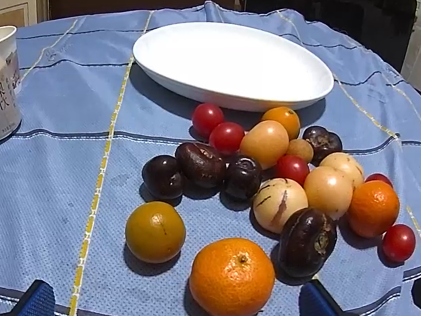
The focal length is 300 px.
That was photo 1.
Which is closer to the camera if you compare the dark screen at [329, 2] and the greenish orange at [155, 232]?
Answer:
The greenish orange.
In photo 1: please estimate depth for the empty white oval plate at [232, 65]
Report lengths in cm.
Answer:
~37.6 cm.
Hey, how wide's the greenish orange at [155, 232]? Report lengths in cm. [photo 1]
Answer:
~3.6 cm.
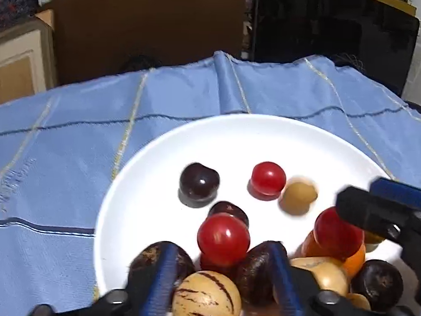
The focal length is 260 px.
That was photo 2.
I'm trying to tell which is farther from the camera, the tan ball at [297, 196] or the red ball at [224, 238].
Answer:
The tan ball.
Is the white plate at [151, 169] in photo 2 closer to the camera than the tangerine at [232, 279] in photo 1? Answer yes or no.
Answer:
No.
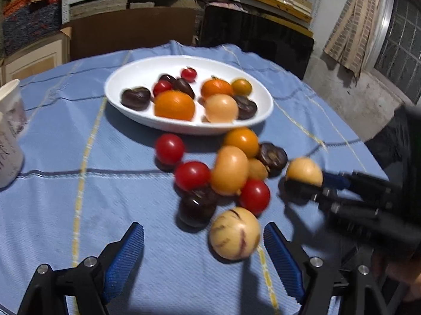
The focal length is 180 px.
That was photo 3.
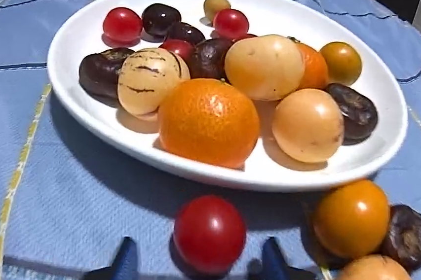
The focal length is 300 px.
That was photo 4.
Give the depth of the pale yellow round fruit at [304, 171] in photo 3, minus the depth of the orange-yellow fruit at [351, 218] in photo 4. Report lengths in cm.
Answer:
4.2 cm.
